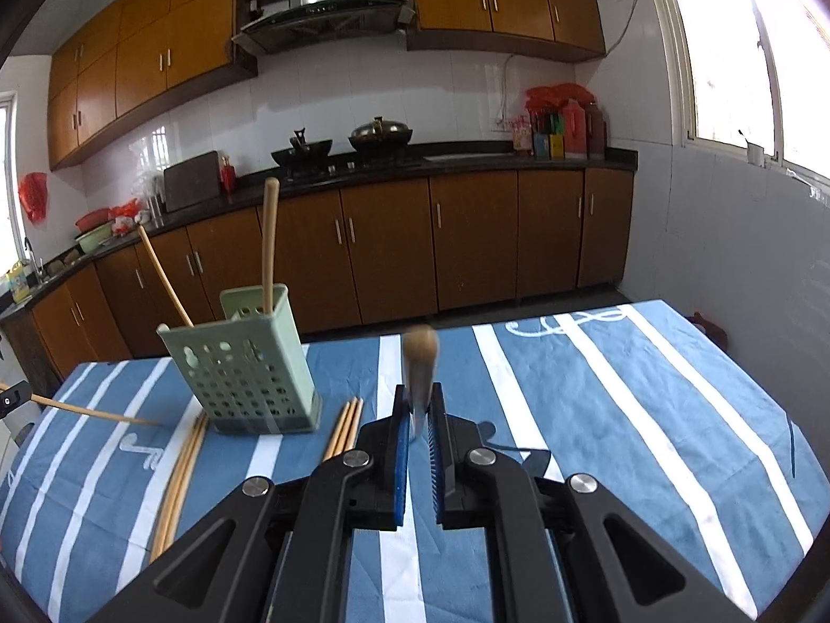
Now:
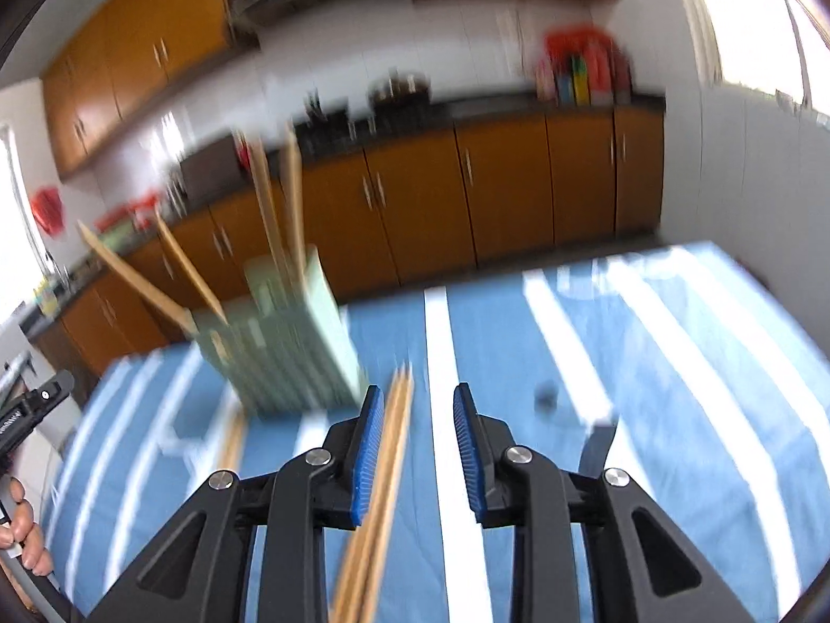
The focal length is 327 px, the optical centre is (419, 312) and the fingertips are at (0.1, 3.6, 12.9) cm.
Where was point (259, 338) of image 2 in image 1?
[227, 352]
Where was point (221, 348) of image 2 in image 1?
[189, 357]
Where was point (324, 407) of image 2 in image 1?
[279, 428]
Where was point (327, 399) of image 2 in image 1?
[283, 420]
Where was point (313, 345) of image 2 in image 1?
[275, 366]
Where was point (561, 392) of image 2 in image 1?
[500, 424]
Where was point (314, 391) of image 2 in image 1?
[271, 411]
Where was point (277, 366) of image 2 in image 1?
[240, 382]
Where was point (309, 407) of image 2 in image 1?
[266, 426]
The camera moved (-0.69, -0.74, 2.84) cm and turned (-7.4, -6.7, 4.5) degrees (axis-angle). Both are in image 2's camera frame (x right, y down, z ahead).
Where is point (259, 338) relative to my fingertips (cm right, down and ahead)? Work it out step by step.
Same point in image 1: (227, 352)
Lens distortion: too large to triangulate
Estimated depth: about 23.5 cm
Right of the camera: about -12.5 cm
Down from the camera: about 2.1 cm
From the fingertips = (right, down, depth) - fingertips = (-12.5, 2.1, 23.5) - (0.1, 3.6, 12.9) = (-12.6, -1.5, 10.6) cm
Would the fingertips close on that exact spot? no
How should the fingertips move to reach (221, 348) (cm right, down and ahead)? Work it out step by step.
Same point in image 1: (189, 357)
Lens distortion: too large to triangulate
Estimated depth: about 24.1 cm
Right of the camera: about -16.9 cm
Down from the camera: about 3.1 cm
From the fingertips = (right, down, depth) - fingertips = (-16.9, 3.1, 24.1) - (0.1, 3.6, 12.9) = (-17.0, -0.5, 11.2) cm
Would the fingertips close on that exact spot? no
